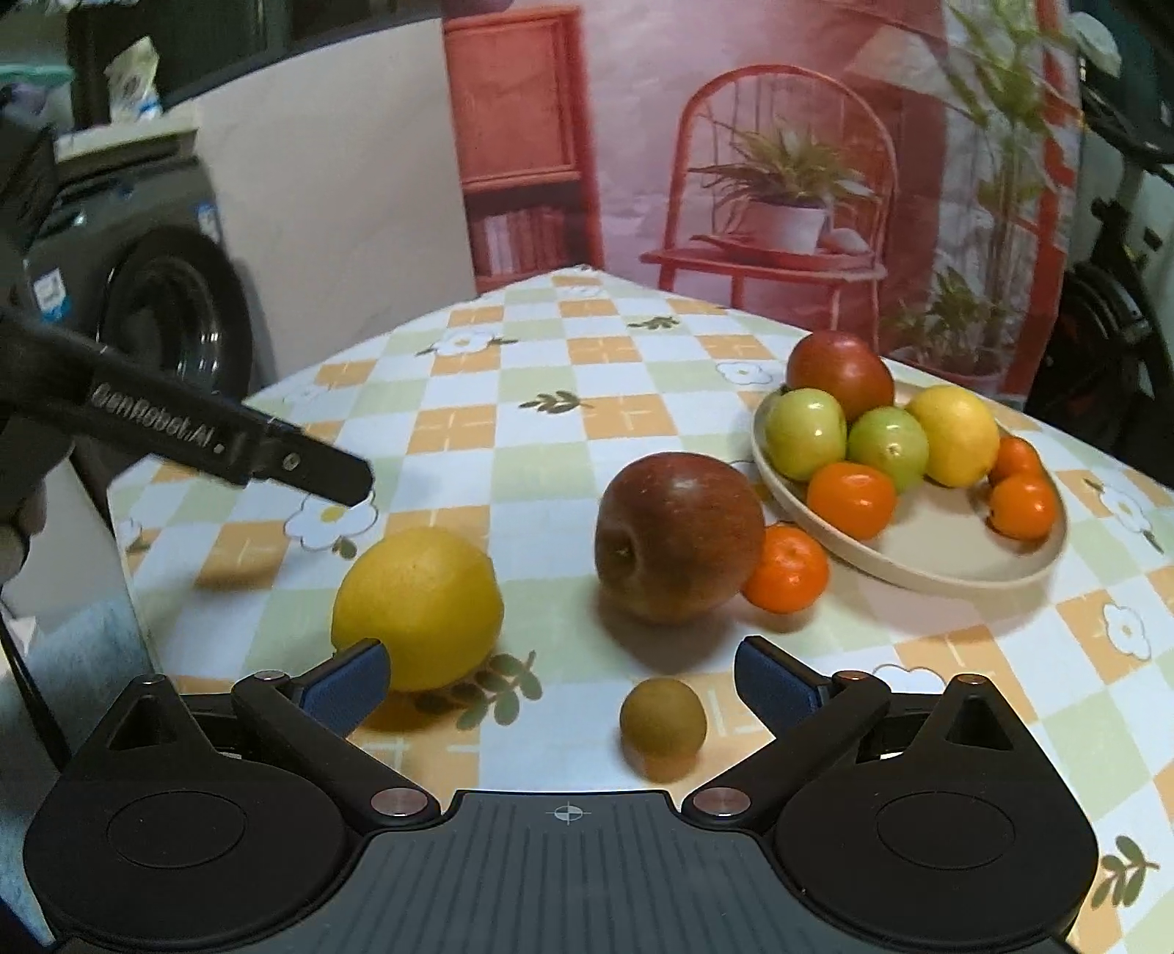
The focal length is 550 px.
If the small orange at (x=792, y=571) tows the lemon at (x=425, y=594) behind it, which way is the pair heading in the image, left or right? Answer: right
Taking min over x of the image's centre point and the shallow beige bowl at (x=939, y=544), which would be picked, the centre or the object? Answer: the centre
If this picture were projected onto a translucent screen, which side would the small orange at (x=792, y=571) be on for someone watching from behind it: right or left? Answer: left
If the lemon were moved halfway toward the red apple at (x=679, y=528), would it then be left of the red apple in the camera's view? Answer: yes
